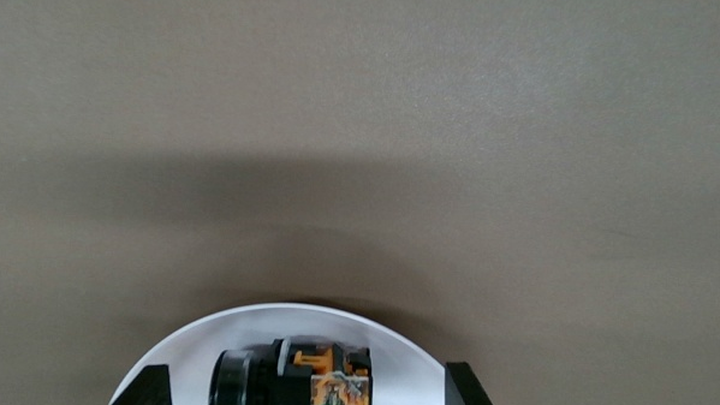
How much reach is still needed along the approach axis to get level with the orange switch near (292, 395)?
Roughly 2.1 centimeters ahead of the tips.
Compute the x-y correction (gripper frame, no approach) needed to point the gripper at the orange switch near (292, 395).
Move 0.7 centimeters to the left and 2.1 centimeters down.
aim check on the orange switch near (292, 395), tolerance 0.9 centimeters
No.
